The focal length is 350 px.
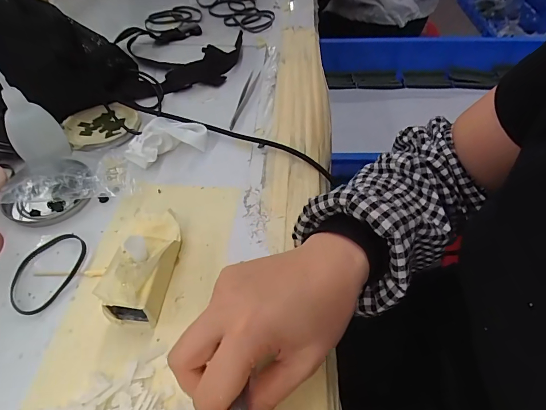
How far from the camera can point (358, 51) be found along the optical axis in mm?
742

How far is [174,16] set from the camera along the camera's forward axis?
0.589 m

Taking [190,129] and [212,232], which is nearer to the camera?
[212,232]

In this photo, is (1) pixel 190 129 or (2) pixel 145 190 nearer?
(2) pixel 145 190

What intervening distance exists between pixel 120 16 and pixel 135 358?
81.3cm

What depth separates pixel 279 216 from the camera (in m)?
0.324

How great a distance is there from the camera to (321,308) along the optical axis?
0.662 ft

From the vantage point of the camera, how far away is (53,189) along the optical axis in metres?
0.325

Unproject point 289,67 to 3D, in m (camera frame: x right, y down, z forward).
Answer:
(0.022, -0.188, 0.482)

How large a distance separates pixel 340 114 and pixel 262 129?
344 mm

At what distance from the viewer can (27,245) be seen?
303 millimetres

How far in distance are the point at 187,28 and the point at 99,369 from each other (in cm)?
50.4

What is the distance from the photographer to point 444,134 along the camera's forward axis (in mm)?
338

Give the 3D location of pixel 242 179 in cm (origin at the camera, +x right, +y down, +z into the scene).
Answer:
(-3.0, -2.6, 35.5)

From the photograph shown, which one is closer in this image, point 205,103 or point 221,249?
point 221,249

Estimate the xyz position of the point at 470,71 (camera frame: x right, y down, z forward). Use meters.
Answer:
(0.436, -0.296, 0.781)

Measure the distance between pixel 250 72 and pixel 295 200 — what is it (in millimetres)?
234

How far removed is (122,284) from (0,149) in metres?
0.249

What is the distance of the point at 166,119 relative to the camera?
0.398 metres

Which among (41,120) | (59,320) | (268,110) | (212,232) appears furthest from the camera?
(268,110)

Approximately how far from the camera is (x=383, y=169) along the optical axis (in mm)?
318

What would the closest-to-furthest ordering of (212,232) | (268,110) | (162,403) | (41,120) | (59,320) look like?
(162,403), (59,320), (212,232), (41,120), (268,110)

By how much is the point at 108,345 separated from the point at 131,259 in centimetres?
6.1
